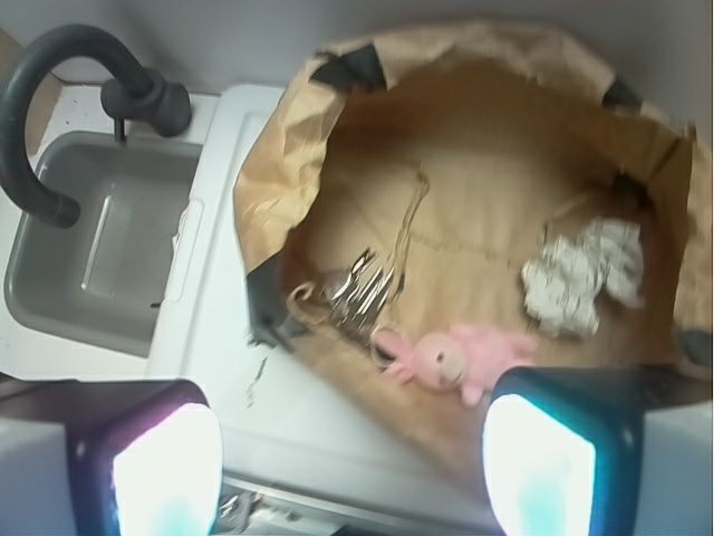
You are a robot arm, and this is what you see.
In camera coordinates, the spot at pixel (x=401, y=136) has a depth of 29.4 centimetres.
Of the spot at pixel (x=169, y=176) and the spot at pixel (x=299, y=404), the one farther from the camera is the spot at pixel (x=169, y=176).
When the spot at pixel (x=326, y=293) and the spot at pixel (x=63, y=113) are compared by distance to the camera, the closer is the spot at pixel (x=326, y=293).
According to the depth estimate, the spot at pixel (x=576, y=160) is 27.4 centimetres from the camera.
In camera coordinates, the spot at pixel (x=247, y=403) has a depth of 26.8 centimetres.
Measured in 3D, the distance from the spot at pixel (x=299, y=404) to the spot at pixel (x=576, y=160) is 28.0 centimetres.
